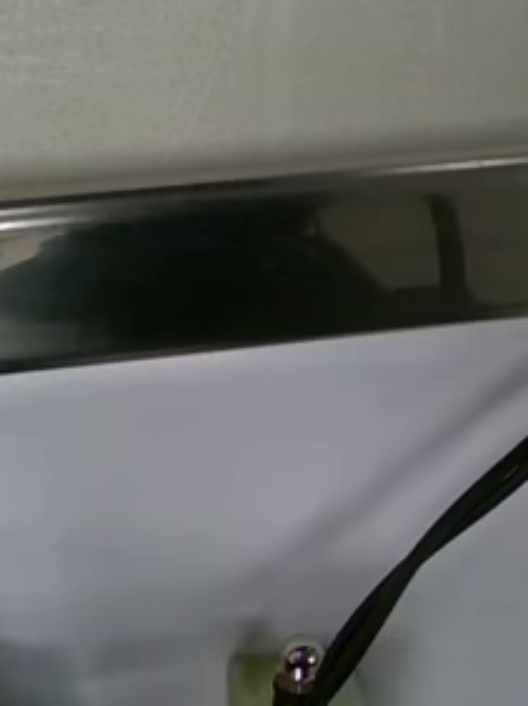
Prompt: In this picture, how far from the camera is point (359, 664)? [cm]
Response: 12.0 centimetres

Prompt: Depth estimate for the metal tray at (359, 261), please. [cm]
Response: 9.8 centimetres

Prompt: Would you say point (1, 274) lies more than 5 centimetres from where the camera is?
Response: yes

